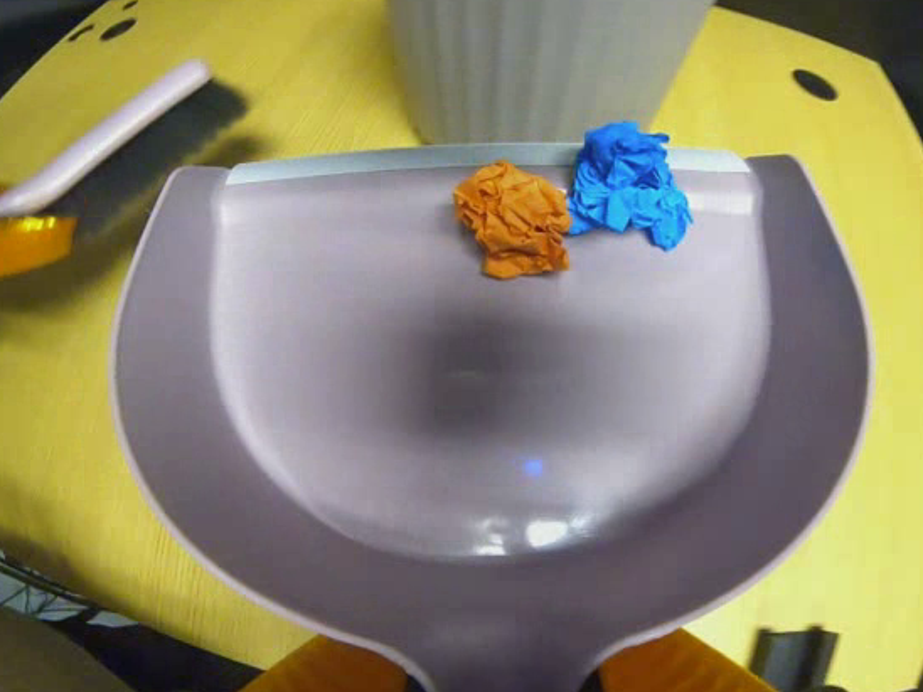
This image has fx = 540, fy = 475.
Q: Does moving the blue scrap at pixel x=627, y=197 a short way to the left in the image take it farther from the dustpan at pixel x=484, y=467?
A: no
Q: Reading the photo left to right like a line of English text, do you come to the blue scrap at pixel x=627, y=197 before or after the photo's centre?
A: after
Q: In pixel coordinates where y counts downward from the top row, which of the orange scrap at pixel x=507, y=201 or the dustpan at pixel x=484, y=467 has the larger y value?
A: the dustpan
